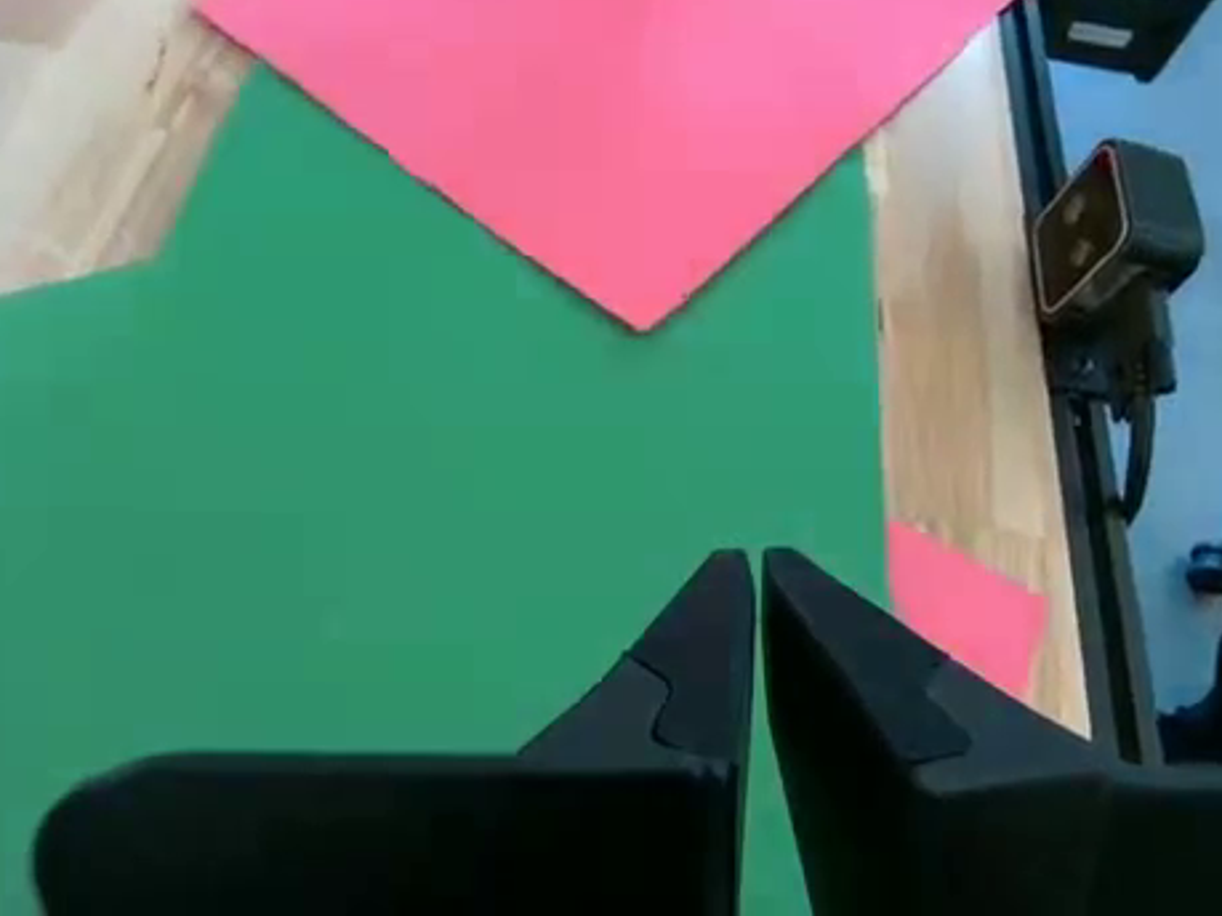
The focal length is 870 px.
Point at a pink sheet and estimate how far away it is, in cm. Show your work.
Location: (959, 605)
Edges: (891, 572), (1035, 651)
Apparent size = sqrt((1035 - 891)^2 + (651 - 572)^2) = 164 px
Real size ≈ 4.6 cm
Distance from the camera = focal length * real size / apparent size = 870 * 4.6 / 164 = 24.4 cm
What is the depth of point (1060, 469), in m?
0.276
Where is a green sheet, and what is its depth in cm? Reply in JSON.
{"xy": [291, 493], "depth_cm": 23.7}
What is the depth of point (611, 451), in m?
0.255
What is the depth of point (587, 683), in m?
0.222
